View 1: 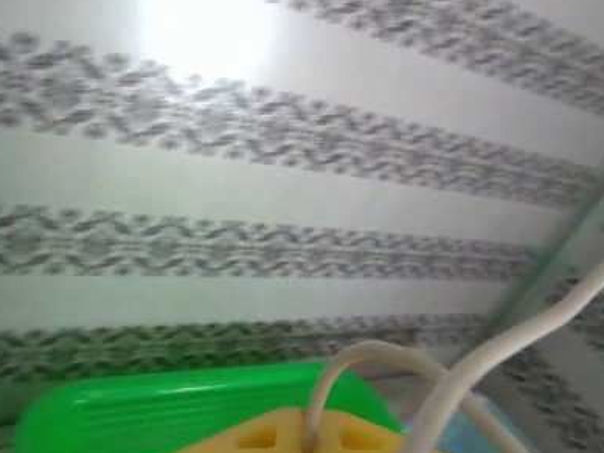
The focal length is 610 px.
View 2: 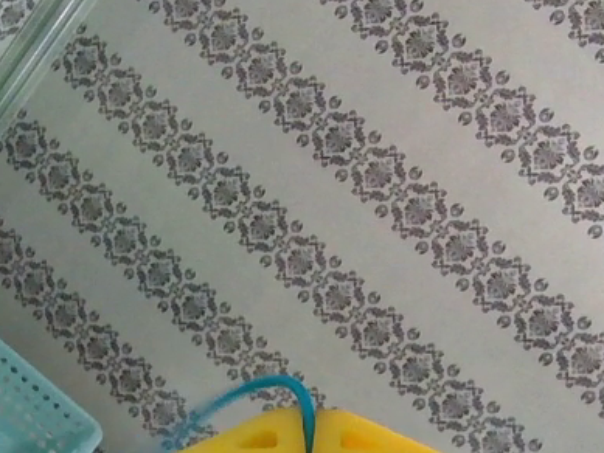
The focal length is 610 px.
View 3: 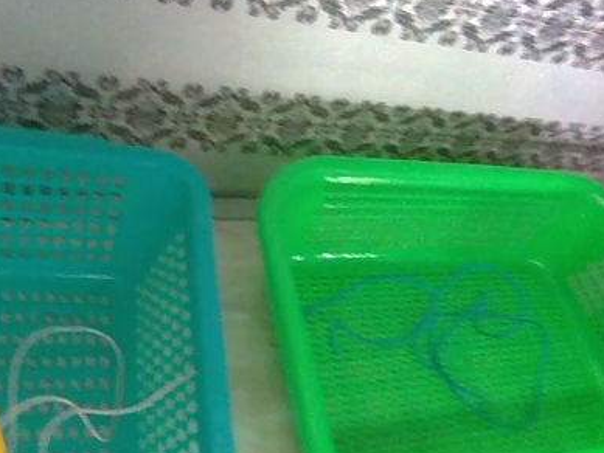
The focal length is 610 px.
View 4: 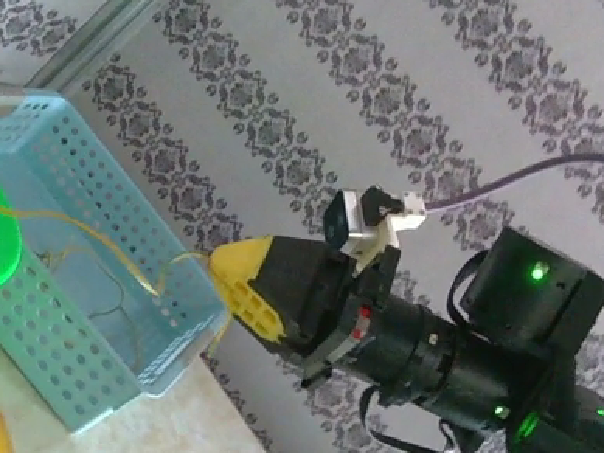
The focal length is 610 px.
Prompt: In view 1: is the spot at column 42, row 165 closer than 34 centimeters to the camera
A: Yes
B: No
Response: B: No

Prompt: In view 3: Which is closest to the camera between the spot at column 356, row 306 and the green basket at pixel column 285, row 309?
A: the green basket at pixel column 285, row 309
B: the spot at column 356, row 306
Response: A: the green basket at pixel column 285, row 309

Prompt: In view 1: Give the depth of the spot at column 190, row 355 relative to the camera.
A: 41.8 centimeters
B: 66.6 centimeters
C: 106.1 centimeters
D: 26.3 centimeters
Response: B: 66.6 centimeters

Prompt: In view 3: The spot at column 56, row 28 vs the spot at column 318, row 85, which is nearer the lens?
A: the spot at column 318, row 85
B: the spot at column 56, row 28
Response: B: the spot at column 56, row 28

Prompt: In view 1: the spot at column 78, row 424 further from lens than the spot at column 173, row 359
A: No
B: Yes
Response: A: No

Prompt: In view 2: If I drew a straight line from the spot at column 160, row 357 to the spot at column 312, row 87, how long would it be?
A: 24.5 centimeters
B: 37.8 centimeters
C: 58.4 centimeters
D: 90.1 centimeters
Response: B: 37.8 centimeters

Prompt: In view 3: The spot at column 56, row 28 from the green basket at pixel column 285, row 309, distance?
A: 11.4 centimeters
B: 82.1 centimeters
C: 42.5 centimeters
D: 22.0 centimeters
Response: D: 22.0 centimeters

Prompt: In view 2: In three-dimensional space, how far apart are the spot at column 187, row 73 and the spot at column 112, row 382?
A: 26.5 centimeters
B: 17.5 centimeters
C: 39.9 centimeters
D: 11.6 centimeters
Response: C: 39.9 centimeters

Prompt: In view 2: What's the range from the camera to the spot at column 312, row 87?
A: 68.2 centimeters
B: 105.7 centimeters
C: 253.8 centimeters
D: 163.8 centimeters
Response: A: 68.2 centimeters

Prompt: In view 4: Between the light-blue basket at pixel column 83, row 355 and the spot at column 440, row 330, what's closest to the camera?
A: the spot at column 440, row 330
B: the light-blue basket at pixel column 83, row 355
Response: A: the spot at column 440, row 330

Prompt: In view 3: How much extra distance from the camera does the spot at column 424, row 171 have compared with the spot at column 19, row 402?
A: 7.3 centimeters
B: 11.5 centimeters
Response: B: 11.5 centimeters

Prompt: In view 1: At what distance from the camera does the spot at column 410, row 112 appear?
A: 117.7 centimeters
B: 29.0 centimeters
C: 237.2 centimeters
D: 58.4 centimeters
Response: D: 58.4 centimeters

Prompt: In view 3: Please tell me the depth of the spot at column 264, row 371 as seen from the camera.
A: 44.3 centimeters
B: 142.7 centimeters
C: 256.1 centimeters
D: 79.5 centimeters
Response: A: 44.3 centimeters

